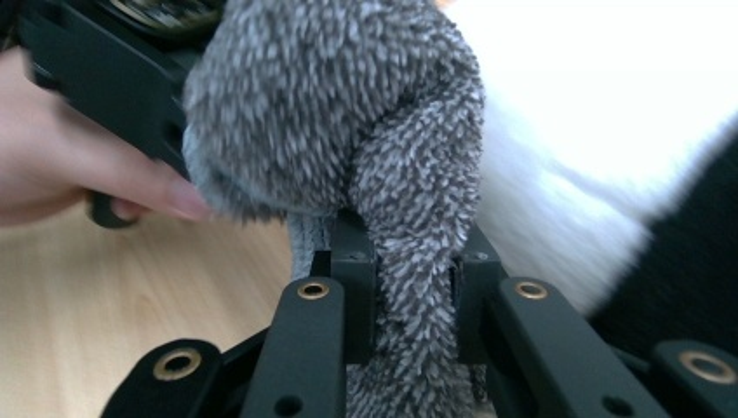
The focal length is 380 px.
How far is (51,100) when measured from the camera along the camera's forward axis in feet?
0.440

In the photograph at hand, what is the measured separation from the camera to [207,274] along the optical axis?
20.0 centimetres

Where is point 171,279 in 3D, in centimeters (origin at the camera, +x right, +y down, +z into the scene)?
(-10.5, 3.7, 20.2)

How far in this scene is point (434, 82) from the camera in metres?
0.077

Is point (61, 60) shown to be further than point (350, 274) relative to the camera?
Yes

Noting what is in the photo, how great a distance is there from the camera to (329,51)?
0.229ft

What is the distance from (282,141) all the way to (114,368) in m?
0.170

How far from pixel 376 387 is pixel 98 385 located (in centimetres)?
16.7

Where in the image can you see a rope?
(418,216)

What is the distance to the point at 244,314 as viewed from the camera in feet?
0.600

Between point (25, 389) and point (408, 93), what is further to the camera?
point (25, 389)

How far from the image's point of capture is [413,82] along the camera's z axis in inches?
2.98

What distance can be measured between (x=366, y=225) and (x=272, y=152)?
2.6 cm

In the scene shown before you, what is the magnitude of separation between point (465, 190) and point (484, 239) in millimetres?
12

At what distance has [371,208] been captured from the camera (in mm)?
80

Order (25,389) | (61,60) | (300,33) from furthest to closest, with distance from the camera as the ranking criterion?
(25,389)
(61,60)
(300,33)

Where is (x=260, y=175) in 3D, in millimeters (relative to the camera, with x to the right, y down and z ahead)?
(-23, -7, 80)

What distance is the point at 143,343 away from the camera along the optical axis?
183 mm
